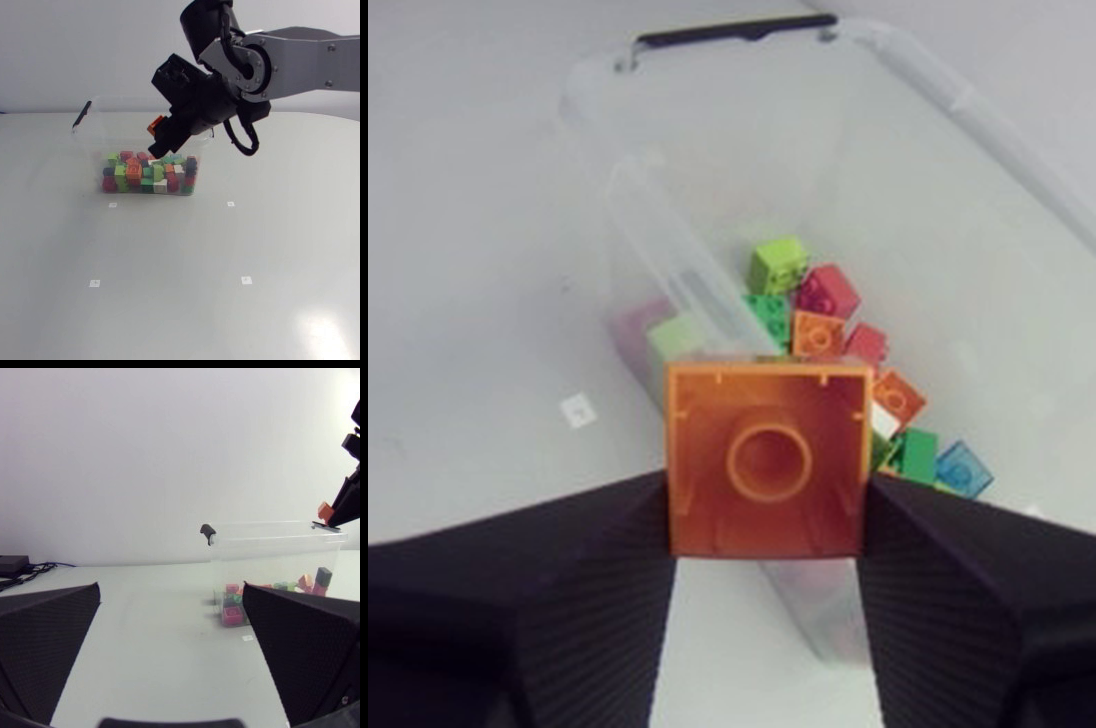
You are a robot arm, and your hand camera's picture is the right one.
**Question:** With the gripper opened to 1 centimetre, will the orange brick at (x=766, y=439) fit between the fingers? (yes/no)
**Answer:** No.

